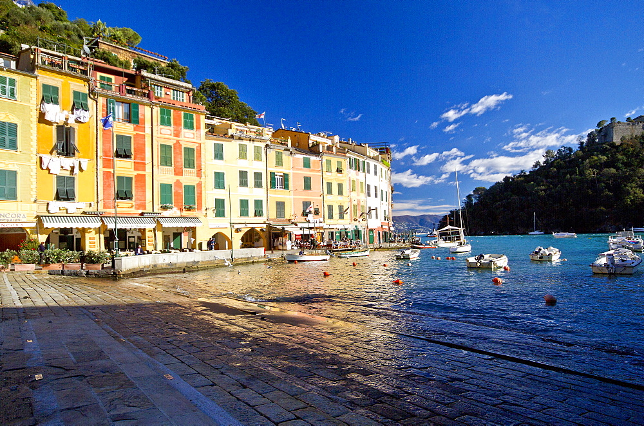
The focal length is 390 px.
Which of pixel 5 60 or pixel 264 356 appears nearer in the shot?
pixel 264 356

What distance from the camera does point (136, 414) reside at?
402 centimetres

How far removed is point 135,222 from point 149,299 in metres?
21.2

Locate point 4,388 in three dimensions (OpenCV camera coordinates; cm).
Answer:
(-373, 207, 462)

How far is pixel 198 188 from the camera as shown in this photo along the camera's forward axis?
38156 millimetres

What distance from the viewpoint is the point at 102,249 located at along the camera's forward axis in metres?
31.7

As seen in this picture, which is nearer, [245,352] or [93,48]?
[245,352]

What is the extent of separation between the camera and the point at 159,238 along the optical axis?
35.2 metres

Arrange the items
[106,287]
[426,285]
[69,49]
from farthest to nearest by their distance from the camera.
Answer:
1. [69,49]
2. [426,285]
3. [106,287]

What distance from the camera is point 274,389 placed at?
5164 mm

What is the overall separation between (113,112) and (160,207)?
891 centimetres

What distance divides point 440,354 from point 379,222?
57.4m

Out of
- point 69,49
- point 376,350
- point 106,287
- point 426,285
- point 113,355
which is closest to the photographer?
point 113,355

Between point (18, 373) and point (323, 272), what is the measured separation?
26.0 m

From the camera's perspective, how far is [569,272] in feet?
99.0

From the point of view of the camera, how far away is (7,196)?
27234 mm

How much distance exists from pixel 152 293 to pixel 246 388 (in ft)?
43.7

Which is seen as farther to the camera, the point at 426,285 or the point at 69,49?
the point at 69,49

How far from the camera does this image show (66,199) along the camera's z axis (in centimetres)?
3022

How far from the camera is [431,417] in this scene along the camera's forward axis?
4520mm

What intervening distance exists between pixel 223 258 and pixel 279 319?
2667 centimetres

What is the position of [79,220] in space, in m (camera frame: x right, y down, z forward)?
(-18.61, 0.57, 30.20)

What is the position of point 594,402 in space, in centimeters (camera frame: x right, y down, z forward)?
(367, 256, 530)
